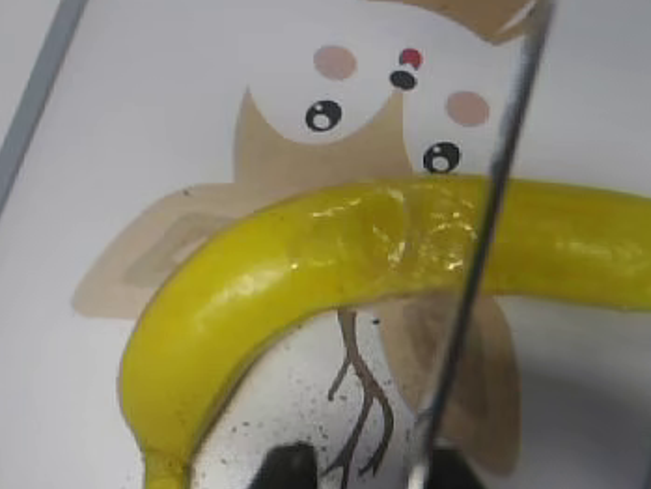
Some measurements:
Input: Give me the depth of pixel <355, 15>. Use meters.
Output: It's roughly 0.283 m from the lens.
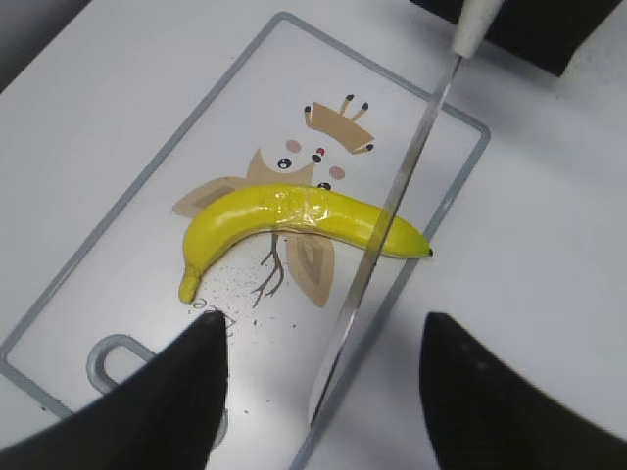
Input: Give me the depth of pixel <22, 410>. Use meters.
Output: It's roughly 0.342 m from the lens.
